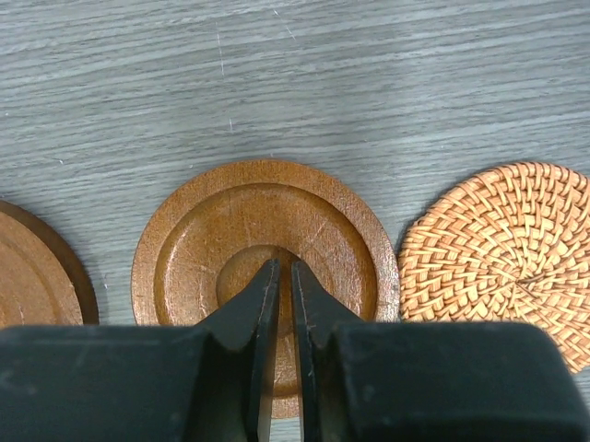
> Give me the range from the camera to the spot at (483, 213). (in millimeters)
146
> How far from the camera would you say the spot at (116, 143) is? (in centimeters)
15.0
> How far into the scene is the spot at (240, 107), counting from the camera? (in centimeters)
14.7
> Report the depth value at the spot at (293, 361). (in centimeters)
15.1
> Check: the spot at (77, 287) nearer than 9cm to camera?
no
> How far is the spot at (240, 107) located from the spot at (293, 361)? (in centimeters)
10.7
